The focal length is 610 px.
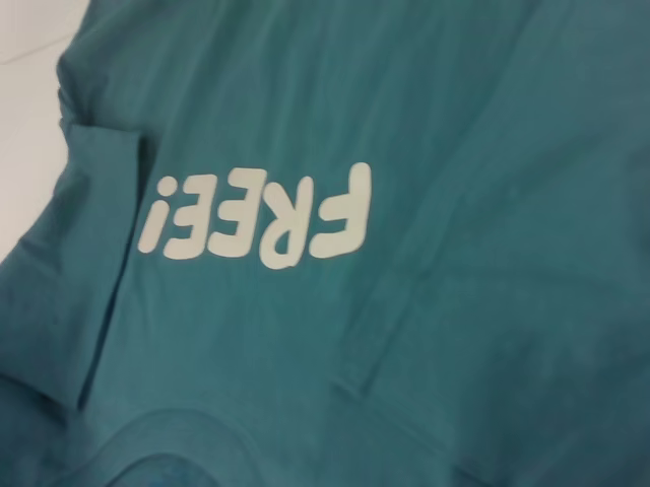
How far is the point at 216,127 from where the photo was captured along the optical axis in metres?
0.38

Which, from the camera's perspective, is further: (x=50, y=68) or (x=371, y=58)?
(x=50, y=68)

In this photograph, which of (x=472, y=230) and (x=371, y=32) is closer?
(x=472, y=230)

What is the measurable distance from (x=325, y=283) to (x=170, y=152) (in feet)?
0.55

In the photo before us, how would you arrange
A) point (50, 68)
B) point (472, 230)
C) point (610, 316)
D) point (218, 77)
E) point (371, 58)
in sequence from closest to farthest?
point (610, 316) → point (472, 230) → point (371, 58) → point (218, 77) → point (50, 68)

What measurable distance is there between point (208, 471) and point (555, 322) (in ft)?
0.61

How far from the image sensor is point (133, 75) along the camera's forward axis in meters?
0.46

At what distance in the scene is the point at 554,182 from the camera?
23.9cm

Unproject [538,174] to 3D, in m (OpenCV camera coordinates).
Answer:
(0.082, -0.029, 0.245)

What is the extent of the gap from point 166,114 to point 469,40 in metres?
0.22

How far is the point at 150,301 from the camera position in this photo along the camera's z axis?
1.221 ft

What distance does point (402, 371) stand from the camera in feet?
0.84

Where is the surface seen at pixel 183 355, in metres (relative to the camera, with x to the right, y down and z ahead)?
(-0.082, 0.061, 0.343)

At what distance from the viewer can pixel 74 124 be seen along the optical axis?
1.524 feet

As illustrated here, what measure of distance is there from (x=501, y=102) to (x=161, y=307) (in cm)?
22.2

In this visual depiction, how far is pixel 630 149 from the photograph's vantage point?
22.4cm

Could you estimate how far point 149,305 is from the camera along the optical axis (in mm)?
372

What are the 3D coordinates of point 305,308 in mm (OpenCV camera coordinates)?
(-13, 31, 300)

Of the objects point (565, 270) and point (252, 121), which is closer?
point (565, 270)

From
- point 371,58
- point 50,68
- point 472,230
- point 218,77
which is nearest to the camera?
point 472,230

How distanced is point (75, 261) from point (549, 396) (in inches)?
12.98

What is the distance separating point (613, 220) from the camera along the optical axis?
8.66 inches

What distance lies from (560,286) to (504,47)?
0.11m
